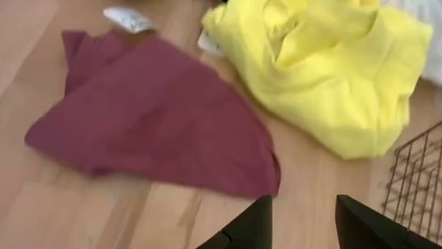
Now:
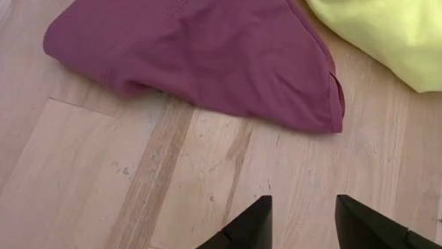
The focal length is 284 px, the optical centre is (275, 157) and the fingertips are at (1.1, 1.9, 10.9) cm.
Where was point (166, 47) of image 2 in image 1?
[129, 137]
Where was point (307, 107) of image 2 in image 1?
[248, 177]
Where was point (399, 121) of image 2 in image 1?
[329, 182]
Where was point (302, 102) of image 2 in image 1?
[244, 173]
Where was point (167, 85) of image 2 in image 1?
[128, 168]
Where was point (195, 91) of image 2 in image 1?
[152, 168]
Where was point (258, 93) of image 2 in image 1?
[207, 167]
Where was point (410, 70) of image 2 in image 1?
[336, 143]
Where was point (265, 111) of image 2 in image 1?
[213, 182]
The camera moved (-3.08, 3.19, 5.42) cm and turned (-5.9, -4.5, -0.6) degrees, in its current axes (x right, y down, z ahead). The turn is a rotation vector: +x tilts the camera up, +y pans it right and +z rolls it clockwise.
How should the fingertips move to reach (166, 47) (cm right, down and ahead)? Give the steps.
Same point in image 1: (129, 137)
Lens distortion: small
Corrected for the turn = (129, 137) rotated by (5.9, 4.5, 0.6) degrees = (155, 107)
Parallax in y = 107 − 47 = 60 px
Pixels from centre = 107 − 157 = -50 px
Depth = (focal length × move down − pixels from centre × move ahead) ÷ parallax = (284 × 3.19 − (-50) × 5.42) ÷ 60 = (905.96 − (-271)) ÷ 60 = 1176.96 ÷ 60 = 19.6 cm
Right of the camera ≈ -7.7 cm
Down from the camera ≈ -7.7 cm
Offset = (right, down, depth) − fingertips = (-7.7, -7.7, 19.6) − (1.1, 1.9, 10.9) = (-8.8, -9.6, 8.7) cm
Would closing now pinch that exact spot? no
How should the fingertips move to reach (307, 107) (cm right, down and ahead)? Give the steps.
Same point in image 1: (248, 177)
Lens distortion: small
Corrected for the turn = (248, 177) rotated by (5.9, 4.5, 0.6) degrees = (270, 148)
Parallax in y = 148 − 107 = 41 px
Pixels from centre = 148 − 157 = -9 px
Depth = (focal length × move down − pixels from centre × move ahead) ÷ parallax = (284 × 3.19 − (-9) × 5.42) ÷ 41 = (905.96 − (-48.78)) ÷ 41 = 954.74 ÷ 41 = 23.3 cm
Right of the camera = (x − centre x) × depth ÷ focal length = (307 − 275) × 23.3 ÷ 284 = 2.6 cm
Down from the camera = (y − centre y) × depth ÷ focal length = (107 − 157) × 23.3 ÷ 284 = -4.1 cm
Offset = (right, down, depth) − fingertips = (2.6, -4.1, 23.3) − (1.1, 1.9, 10.9) = (1.5, -6.0, 12.4) cm
Would closing now pinch that exact spot? no
